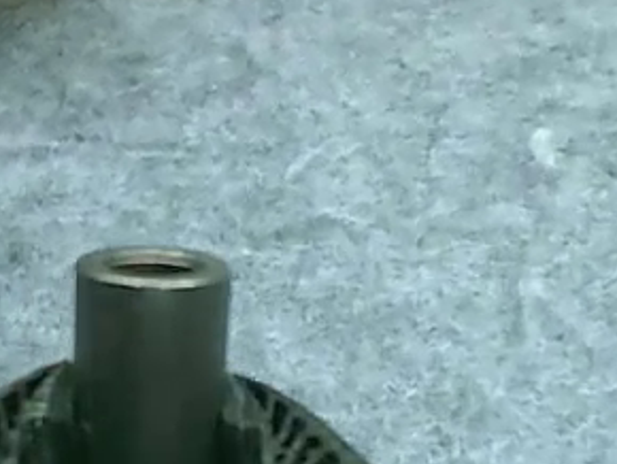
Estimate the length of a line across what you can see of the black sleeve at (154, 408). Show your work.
Physical size ≈ 1.7 cm
Endpoints: (78, 406), (223, 410)
Size in the image = sqrt((223 - 78)^2 + (410 - 406)^2) = 145 px
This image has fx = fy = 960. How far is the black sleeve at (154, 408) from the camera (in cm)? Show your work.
Depth = focal length * physical size / size in the image = 960 * 1.7 / 145 = 11.3 cm
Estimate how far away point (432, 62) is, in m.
0.206
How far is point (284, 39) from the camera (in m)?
0.213
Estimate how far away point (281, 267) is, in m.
0.191
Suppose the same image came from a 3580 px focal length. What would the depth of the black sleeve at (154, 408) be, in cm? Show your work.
Depth = focal length * physical size / size in the image = 3580 * 1.7 / 145 = 42.0 cm
